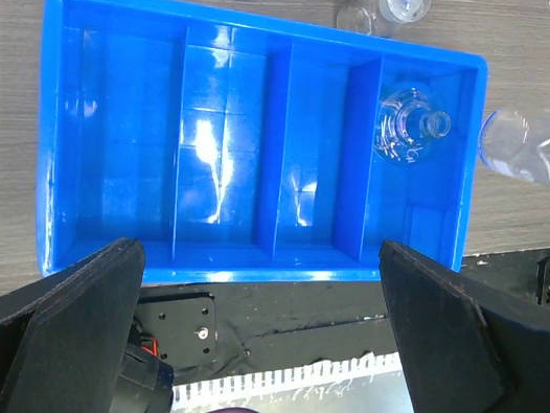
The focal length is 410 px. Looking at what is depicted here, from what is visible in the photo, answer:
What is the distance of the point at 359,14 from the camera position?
14.23 inches

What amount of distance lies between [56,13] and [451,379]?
27.8cm

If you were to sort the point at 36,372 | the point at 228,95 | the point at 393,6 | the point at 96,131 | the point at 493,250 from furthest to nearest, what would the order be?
the point at 493,250
the point at 228,95
the point at 96,131
the point at 393,6
the point at 36,372

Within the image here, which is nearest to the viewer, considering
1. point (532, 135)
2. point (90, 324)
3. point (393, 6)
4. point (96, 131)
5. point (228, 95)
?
point (90, 324)

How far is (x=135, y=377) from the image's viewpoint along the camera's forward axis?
10.43 inches

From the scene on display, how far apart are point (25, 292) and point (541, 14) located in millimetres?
563

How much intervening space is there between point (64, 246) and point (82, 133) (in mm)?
99

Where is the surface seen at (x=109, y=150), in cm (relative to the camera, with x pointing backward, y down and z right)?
(-35.1, -4.9, -14.3)

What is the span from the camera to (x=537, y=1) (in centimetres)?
45.4

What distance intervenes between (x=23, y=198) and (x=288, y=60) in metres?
0.249

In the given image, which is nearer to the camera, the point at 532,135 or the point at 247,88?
the point at 532,135

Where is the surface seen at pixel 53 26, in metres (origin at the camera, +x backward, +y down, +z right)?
(-0.244, -0.110, -0.135)

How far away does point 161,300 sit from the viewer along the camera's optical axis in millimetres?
388

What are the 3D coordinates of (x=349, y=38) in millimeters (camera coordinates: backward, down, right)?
(-308, -128, 57)

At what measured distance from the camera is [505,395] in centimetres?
7.4

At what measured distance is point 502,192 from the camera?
483 millimetres

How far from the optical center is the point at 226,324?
1.345ft

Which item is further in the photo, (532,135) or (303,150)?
(303,150)

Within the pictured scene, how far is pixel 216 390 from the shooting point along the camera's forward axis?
0.419 meters

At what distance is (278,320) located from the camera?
0.426 metres

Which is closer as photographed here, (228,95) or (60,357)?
(60,357)

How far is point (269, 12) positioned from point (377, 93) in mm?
127

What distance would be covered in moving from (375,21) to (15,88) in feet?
0.991
